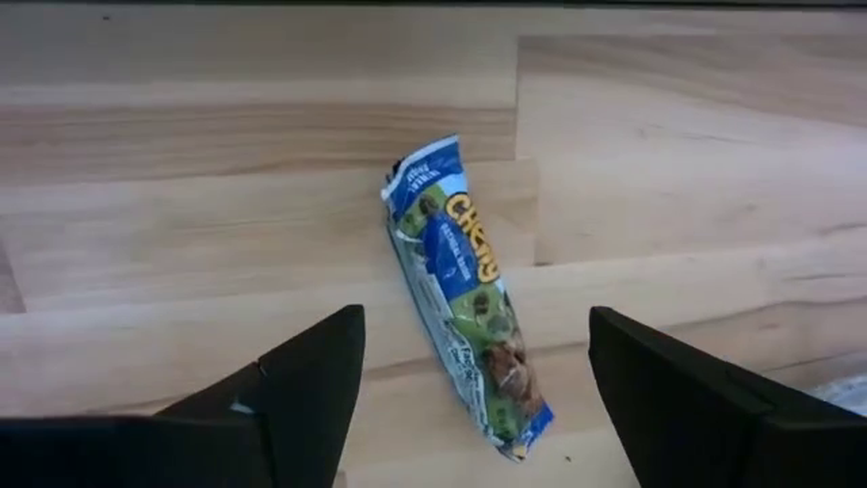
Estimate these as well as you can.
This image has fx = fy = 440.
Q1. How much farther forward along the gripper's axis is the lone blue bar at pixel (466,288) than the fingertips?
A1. 42 mm

